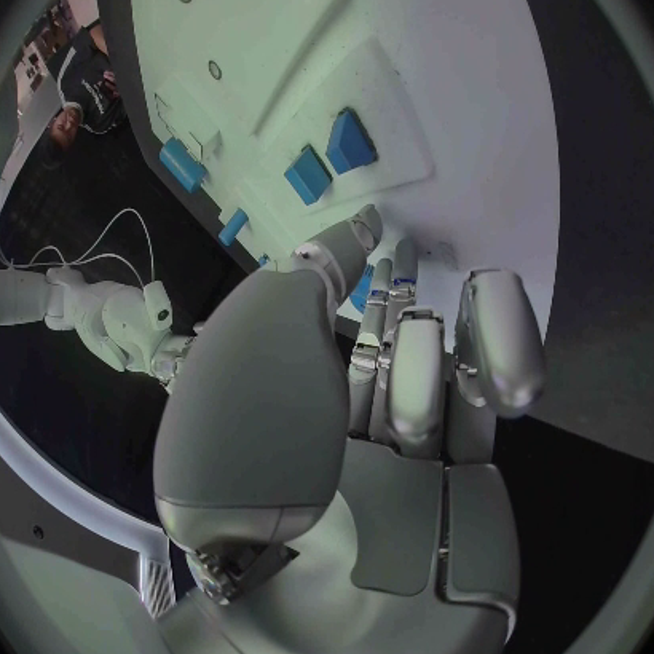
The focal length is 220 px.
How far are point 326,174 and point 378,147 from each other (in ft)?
0.123

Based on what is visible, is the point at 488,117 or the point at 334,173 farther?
the point at 334,173

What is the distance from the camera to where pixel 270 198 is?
0.187 metres

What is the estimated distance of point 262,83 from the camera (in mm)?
84

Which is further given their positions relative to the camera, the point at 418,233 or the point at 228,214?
the point at 228,214

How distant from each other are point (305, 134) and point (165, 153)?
0.226 m

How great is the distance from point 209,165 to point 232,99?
0.132 m

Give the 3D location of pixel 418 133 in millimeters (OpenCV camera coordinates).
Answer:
(37, -62, 69)

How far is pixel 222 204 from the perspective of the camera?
280 mm

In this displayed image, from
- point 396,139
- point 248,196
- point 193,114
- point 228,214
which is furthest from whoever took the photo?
point 228,214

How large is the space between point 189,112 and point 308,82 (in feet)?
0.437

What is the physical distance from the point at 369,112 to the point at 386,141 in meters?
0.013

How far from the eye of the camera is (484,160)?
0.062 metres

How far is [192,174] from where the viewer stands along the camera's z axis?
20.9 cm

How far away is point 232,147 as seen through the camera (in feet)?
0.517

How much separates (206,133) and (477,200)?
20.5 centimetres

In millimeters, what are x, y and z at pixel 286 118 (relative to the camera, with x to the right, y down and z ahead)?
(-24, -99, 104)

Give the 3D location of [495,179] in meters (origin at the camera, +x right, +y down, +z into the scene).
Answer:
(0.069, -0.047, 0.064)

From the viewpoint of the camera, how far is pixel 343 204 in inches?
5.28

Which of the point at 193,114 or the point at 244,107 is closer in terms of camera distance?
the point at 244,107

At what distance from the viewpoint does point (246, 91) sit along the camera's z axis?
0.093 m

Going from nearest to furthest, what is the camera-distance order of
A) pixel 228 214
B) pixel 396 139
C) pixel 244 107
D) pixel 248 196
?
pixel 396 139 → pixel 244 107 → pixel 248 196 → pixel 228 214

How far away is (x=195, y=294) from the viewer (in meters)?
1.109
